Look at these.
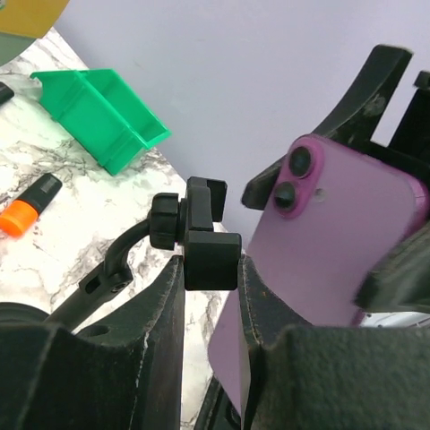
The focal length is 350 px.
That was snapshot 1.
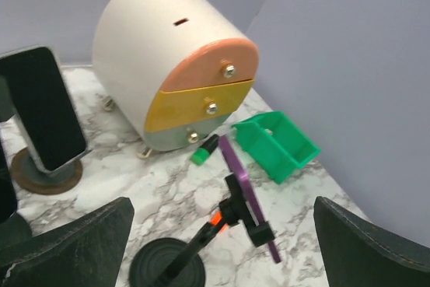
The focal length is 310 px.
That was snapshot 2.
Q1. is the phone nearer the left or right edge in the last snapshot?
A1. Left.

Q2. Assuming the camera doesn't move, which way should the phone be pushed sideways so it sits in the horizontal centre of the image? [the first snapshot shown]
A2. Left.

